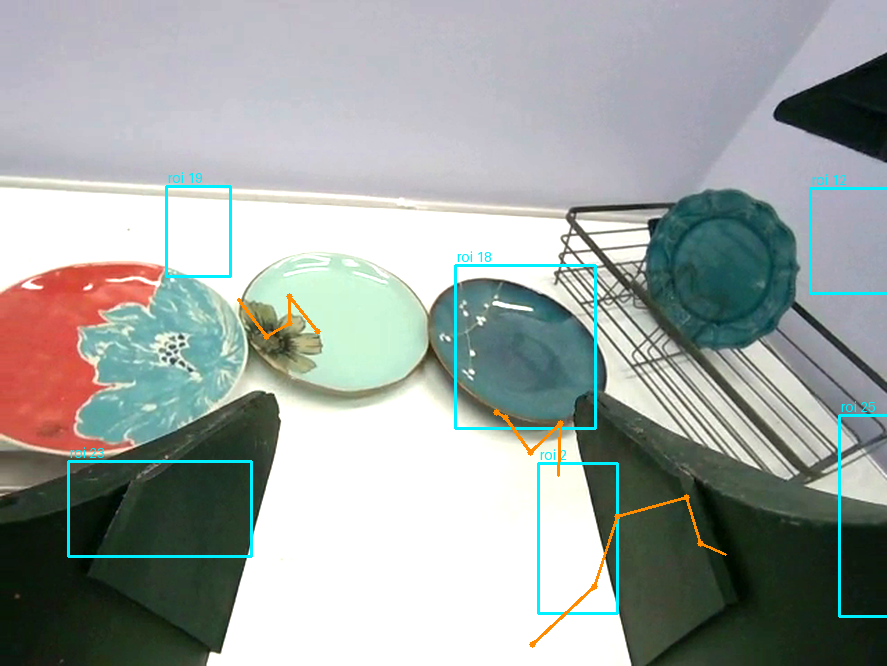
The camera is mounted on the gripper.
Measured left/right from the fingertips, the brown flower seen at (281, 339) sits 0.157 m left.
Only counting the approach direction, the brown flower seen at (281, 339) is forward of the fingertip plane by 0.257 m.
